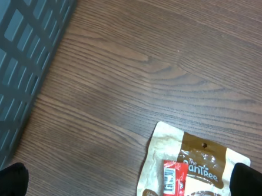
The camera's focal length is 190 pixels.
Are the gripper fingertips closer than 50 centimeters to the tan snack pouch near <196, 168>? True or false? true
